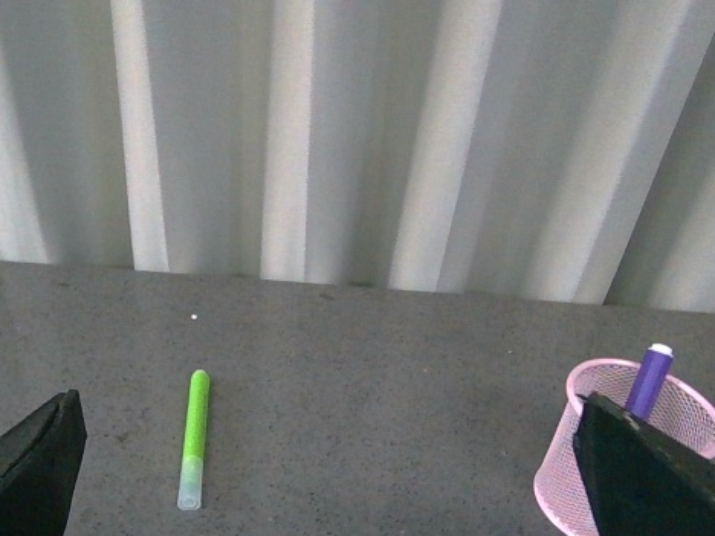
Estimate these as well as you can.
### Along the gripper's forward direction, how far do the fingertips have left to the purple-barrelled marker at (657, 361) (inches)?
9.5 in

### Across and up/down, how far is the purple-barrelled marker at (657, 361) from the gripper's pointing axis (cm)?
right: 24.6 cm; down: 16.8 cm

